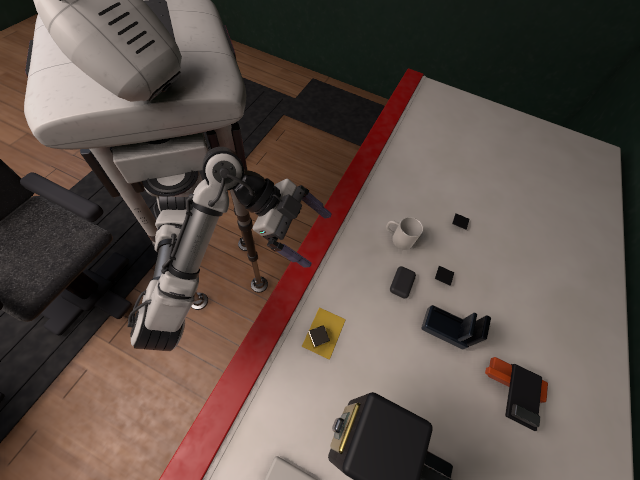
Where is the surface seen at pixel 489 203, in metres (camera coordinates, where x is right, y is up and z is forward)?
(0.677, 0.146, 1.270)

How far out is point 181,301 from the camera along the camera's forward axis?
1.899 feet

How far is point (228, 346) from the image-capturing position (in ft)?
5.409

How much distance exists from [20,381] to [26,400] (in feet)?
0.324

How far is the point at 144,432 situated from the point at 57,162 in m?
1.834

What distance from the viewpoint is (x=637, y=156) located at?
4.730 feet

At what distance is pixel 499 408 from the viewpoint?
35.14 inches

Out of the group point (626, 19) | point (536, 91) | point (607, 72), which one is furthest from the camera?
point (536, 91)

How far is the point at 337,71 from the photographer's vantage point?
2.810 meters

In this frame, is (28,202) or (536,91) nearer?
(28,202)

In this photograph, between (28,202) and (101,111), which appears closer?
(101,111)

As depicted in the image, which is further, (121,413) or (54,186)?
(121,413)

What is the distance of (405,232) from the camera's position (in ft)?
3.786

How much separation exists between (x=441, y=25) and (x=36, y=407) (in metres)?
3.185

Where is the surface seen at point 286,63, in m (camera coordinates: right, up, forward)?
(-0.309, 1.627, 2.930)

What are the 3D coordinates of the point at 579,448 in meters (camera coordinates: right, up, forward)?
(0.702, -0.564, 0.861)

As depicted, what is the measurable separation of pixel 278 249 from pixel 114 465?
1.469m

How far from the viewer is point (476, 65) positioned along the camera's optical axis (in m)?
2.295

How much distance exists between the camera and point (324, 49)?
2707mm

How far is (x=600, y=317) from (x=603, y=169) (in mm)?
765

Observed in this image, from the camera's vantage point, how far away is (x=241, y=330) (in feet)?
5.561

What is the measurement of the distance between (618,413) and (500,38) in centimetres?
221.9

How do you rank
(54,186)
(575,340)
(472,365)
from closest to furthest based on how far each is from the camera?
(472,365)
(575,340)
(54,186)
